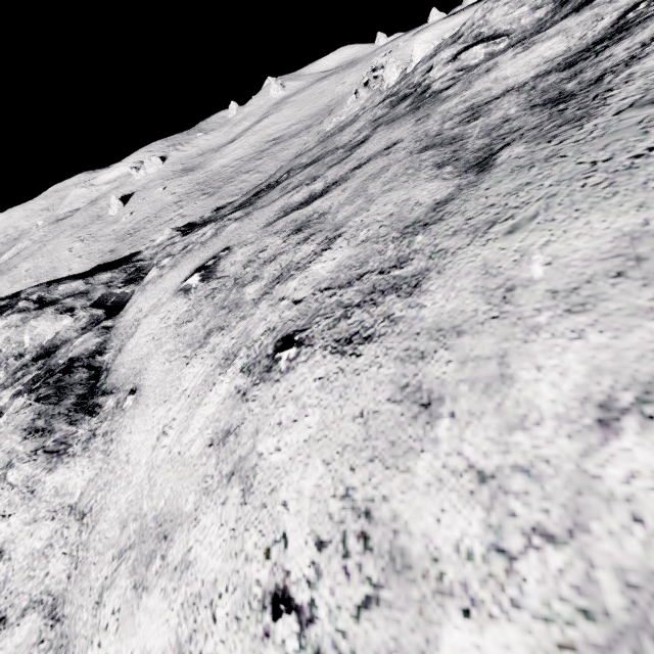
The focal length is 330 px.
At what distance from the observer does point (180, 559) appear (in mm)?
1834

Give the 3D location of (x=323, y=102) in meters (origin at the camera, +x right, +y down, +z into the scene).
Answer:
(-0.54, -33.63, 49.03)

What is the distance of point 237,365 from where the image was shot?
2.41 metres

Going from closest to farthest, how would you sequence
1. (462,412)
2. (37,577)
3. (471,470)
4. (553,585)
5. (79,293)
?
(553,585) < (471,470) < (462,412) < (37,577) < (79,293)

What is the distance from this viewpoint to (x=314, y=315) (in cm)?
222

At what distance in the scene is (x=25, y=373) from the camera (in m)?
4.86

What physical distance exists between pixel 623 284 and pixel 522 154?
1.25 metres

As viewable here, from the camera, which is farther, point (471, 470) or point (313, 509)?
point (313, 509)

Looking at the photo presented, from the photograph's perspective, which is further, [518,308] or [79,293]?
[79,293]

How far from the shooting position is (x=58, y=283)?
6.86 metres

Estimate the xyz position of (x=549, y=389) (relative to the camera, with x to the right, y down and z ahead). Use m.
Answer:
(0.80, 0.23, 1.18)

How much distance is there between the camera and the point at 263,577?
1450 millimetres

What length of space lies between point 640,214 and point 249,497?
7.16 feet

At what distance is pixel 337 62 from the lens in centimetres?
7856

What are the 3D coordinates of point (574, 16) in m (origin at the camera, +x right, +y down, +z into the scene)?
(2.93, -3.66, 3.86)

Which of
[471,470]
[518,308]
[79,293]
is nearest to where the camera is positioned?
[471,470]

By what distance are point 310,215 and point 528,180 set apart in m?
2.22

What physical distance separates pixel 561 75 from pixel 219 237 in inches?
175

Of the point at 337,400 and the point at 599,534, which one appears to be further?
the point at 337,400

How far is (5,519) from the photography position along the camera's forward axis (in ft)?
9.15

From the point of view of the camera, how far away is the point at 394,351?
64.0 inches

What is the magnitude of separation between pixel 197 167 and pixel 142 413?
2536 inches

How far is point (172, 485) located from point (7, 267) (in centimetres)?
8163
